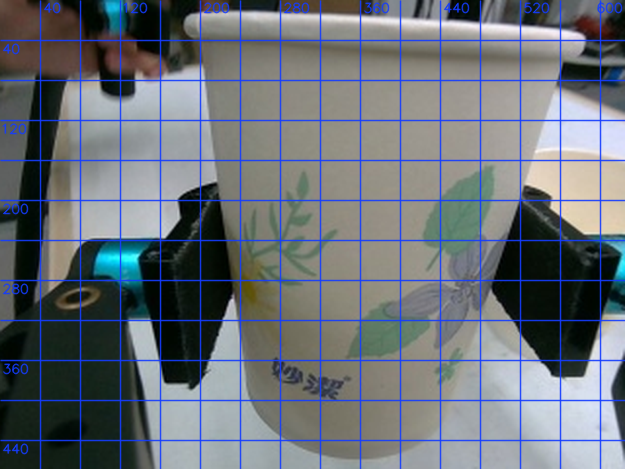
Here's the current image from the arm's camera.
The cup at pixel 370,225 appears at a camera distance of 0.069 m.
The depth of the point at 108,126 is 0.395 m.
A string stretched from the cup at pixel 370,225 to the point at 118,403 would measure 0.043 m.
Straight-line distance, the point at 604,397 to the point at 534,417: 0.037 m.
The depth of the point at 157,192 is 0.308 m.
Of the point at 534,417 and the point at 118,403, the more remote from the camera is the point at 534,417.
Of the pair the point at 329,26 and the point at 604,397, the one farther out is the point at 604,397.
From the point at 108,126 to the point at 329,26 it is 0.396 m.
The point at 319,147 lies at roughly 0.064 m from the camera.
